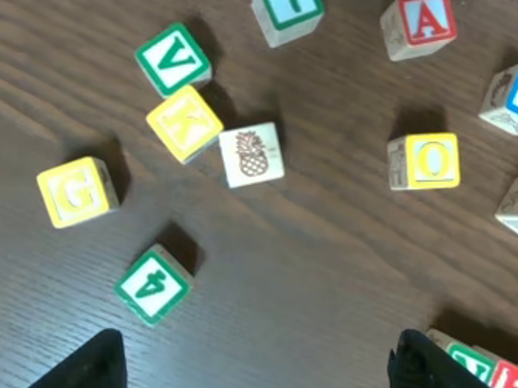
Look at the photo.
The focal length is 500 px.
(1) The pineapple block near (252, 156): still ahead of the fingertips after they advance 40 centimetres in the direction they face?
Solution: No.
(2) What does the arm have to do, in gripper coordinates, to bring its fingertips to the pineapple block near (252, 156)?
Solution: Left 0.1 centimetres, down 3.3 centimetres, forward 17.4 centimetres.
